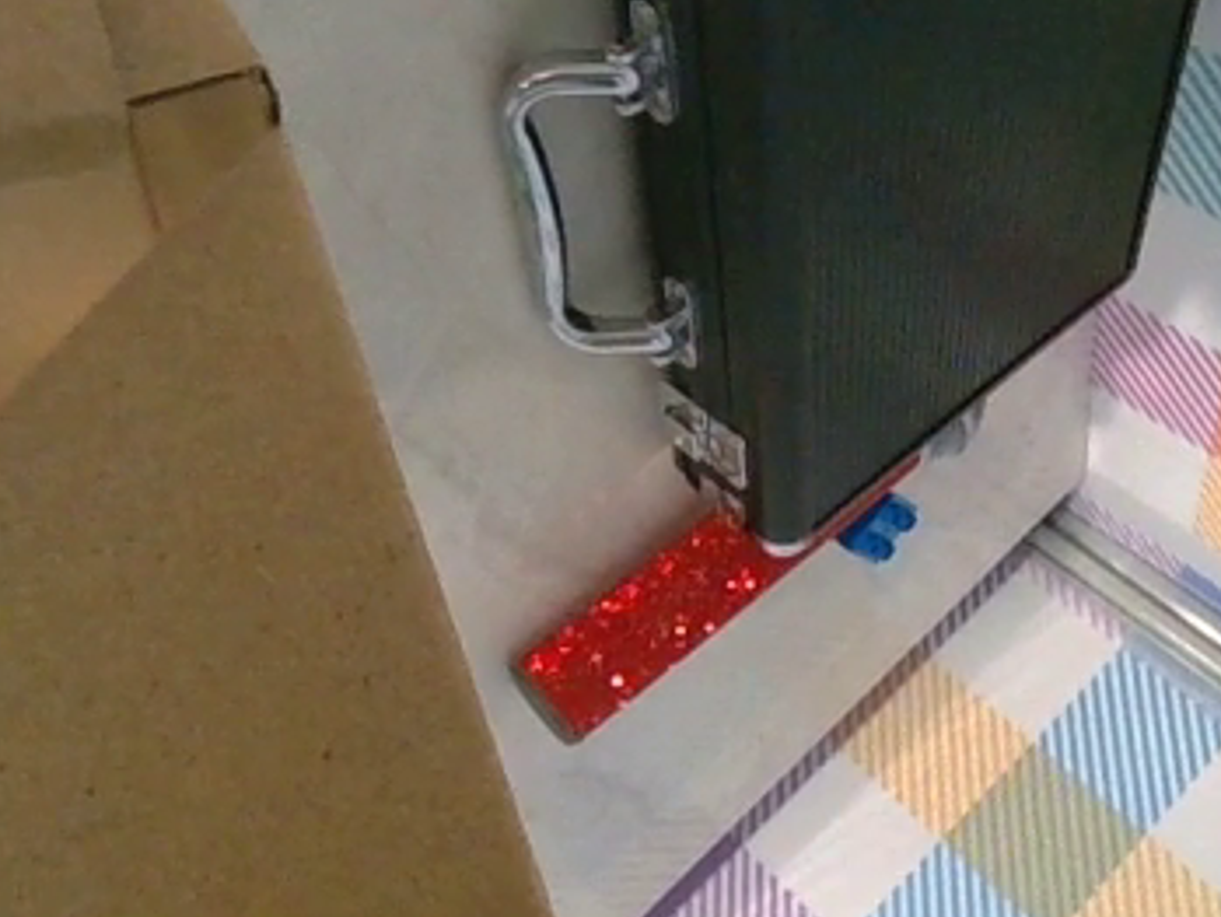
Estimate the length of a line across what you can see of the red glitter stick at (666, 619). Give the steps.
True size ≈ 3.9 cm
Edges: (627, 571), (690, 650)
Size in pixels = sqrt((690 - 627)^2 + (650 - 571)^2) = 101 px
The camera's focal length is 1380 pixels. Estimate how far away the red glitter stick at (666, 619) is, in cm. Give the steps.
Depth = focal length * true size / size in pixels = 1380 * 3.9 / 101 = 53.3 cm
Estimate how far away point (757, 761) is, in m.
0.77
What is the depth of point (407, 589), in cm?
10.6
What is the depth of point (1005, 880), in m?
0.83
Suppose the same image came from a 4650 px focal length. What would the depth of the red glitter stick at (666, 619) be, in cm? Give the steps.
Depth = focal length * true size / size in pixels = 4650 * 3.9 / 101 = 179.6 cm
